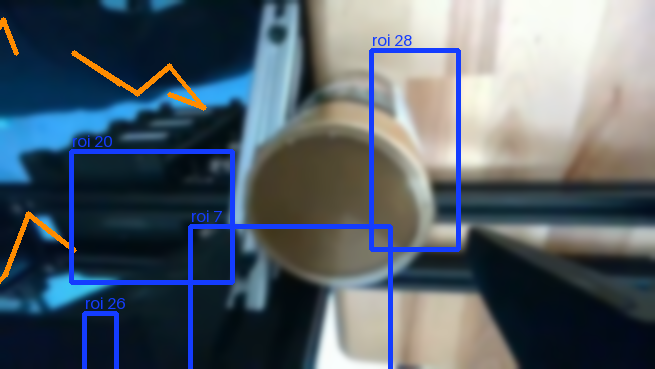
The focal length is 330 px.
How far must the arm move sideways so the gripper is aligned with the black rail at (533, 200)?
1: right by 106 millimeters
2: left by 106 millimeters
1: right by 106 millimeters
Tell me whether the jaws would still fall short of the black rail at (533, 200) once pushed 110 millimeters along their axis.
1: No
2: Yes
1: No
